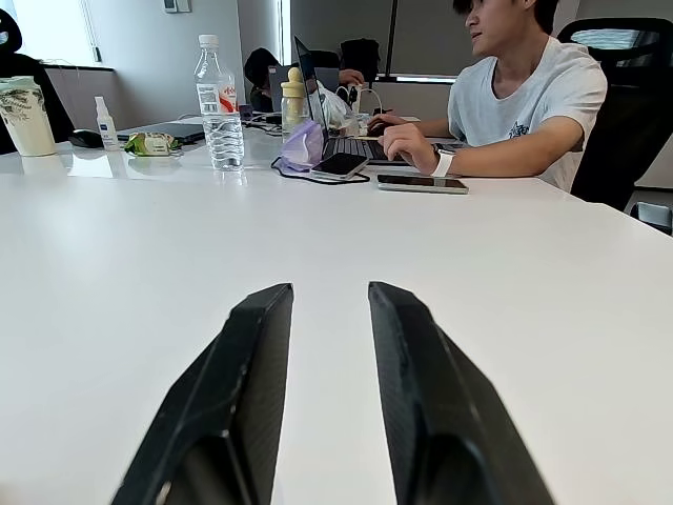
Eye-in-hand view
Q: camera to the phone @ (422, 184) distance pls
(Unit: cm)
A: approx. 55.7 centimetres
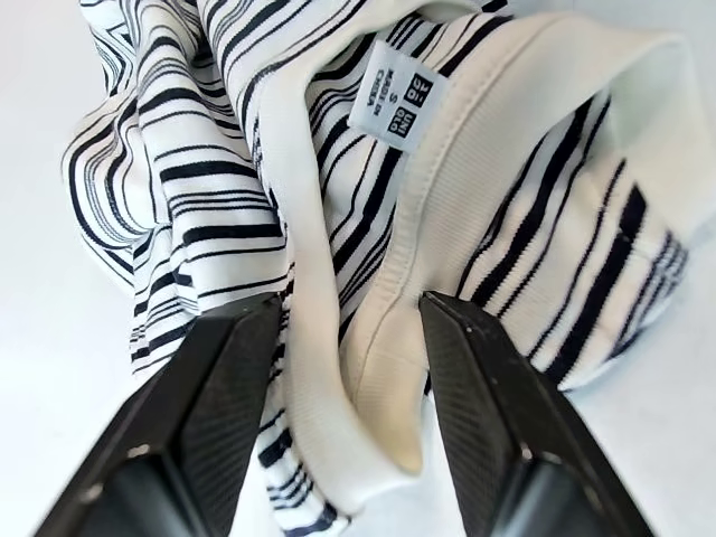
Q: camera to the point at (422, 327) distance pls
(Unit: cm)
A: approx. 9.6 centimetres
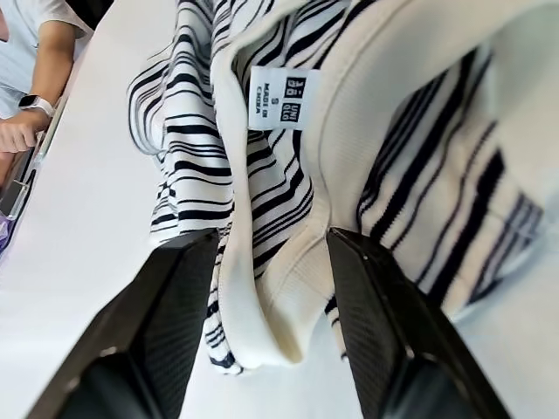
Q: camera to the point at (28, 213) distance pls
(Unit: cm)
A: approx. 40.3 centimetres
